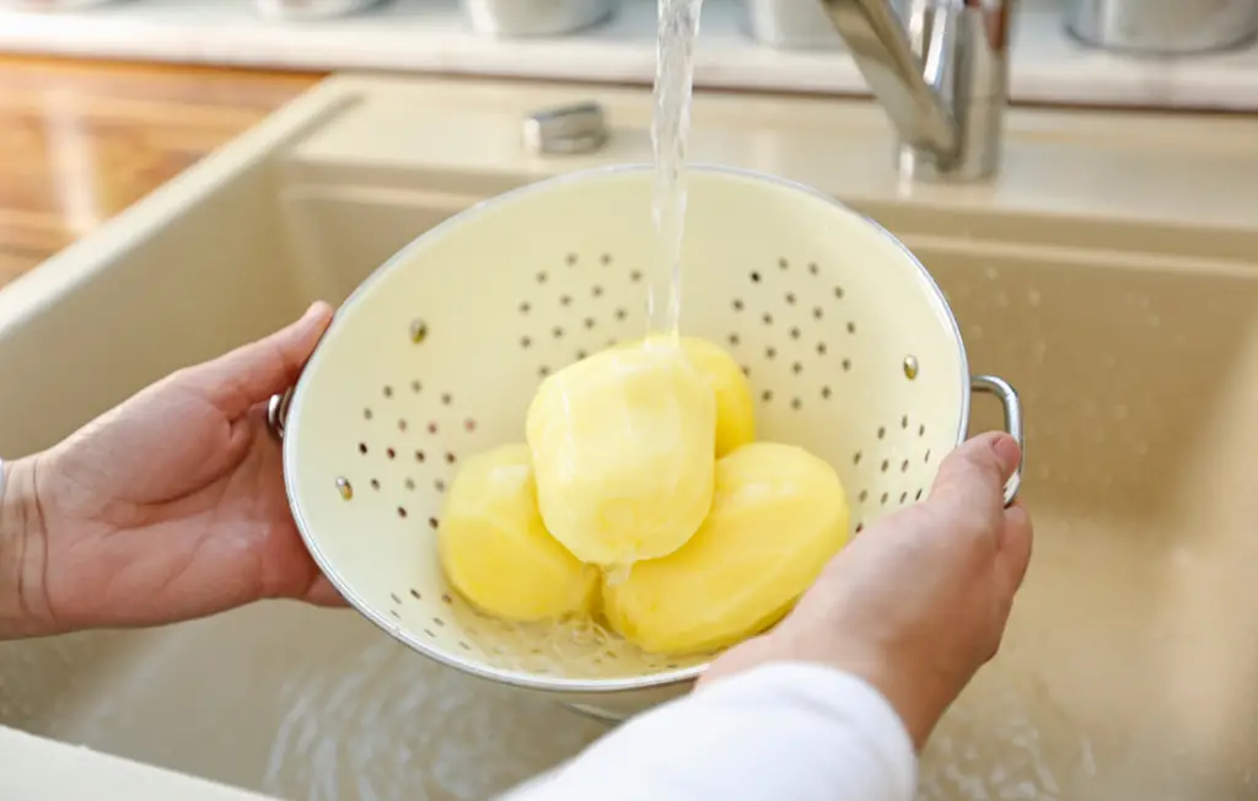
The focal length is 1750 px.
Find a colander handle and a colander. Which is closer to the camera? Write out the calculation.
Colander handle: at (1010, 423), depth ≈ 59.5 cm
Colander: at (578, 302), depth ≈ 71.1 cm
Depths: 59.5 < 71.1
Answer: colander handle
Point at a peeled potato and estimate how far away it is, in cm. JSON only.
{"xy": [736, 555], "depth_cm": 60.9}
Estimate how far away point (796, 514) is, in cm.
60.8
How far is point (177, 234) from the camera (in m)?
0.768
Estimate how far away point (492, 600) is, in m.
0.631
